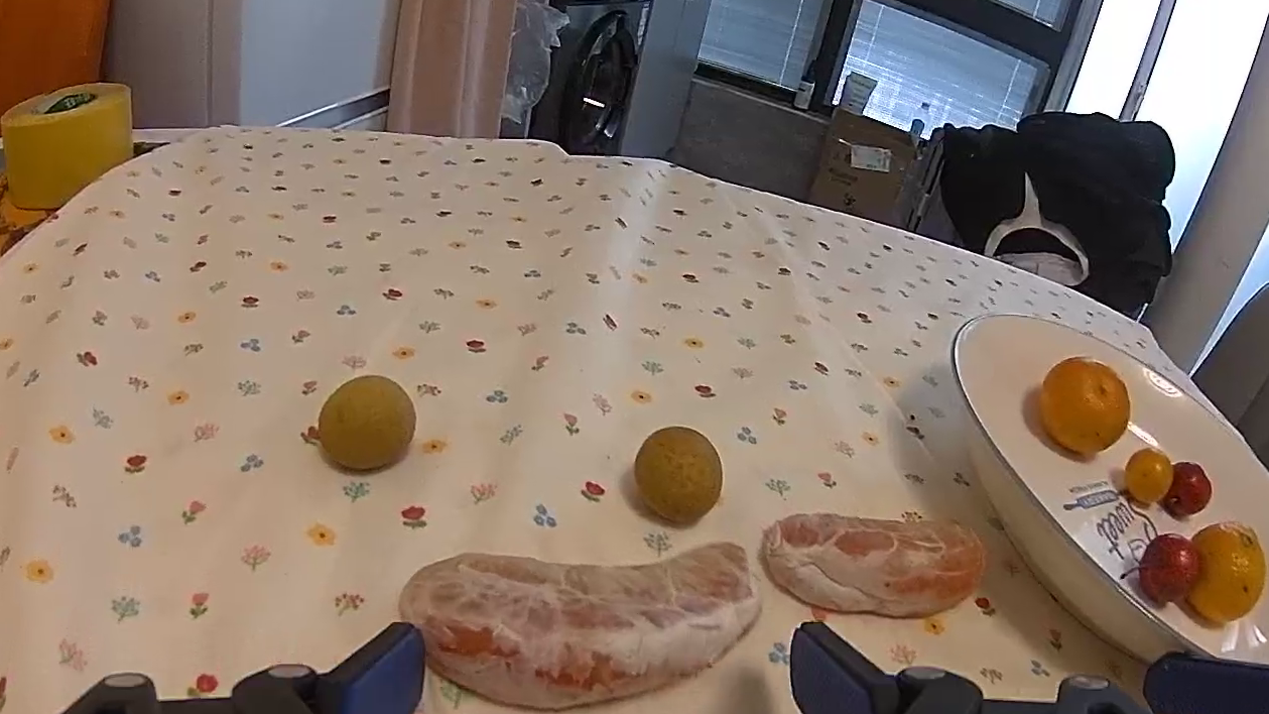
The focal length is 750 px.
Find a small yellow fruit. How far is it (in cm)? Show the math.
Location: (365, 423)
Edges: (366, 376), (366, 470)
Apparent size = 470 - 376 = 94 px
Real size ≈ 2.6 cm
Distance from the camera = focal length × real size / apparent size = 750 × 2.6 / 94 = 20.7 cm
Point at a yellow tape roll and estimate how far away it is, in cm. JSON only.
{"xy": [68, 135], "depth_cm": 28.5}
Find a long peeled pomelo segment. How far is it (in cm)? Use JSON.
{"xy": [527, 631], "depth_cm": 15.4}
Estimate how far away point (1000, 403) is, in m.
0.278
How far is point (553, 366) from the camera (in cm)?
24.9
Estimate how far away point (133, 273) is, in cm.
24.4
